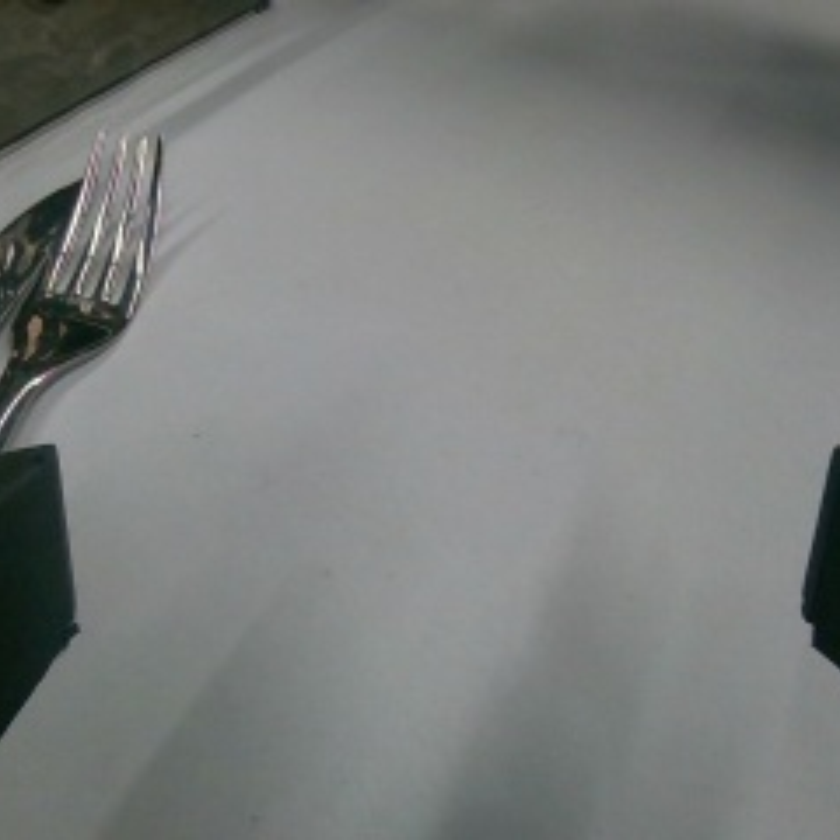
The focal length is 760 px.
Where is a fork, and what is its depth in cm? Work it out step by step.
Pixel: (75, 313)
Edges: (32, 296), (117, 337)
Size in pixels = √((117 − 32)² + (337 − 296)²) = 94 px
Real size ≈ 2.2 cm
Depth = focal length × real size ÷ size in pixels = 760 × 2.2 ÷ 94 = 17.8 cm
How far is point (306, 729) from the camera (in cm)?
12.2
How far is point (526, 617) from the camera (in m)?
0.139
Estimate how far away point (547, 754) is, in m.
0.124
